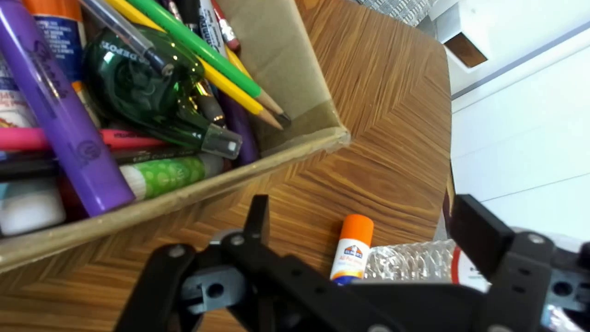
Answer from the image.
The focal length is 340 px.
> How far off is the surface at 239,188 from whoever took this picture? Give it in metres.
It's 0.250 metres away.
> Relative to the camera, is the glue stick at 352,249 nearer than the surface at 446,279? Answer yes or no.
no
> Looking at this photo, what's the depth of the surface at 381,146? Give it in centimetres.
Its depth is about 38.1 centimetres.
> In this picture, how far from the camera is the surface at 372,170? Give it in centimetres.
I'd say 35.8 centimetres.
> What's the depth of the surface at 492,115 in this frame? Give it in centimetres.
195.2 centimetres.
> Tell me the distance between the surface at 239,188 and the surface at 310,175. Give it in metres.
roughly 0.075 metres
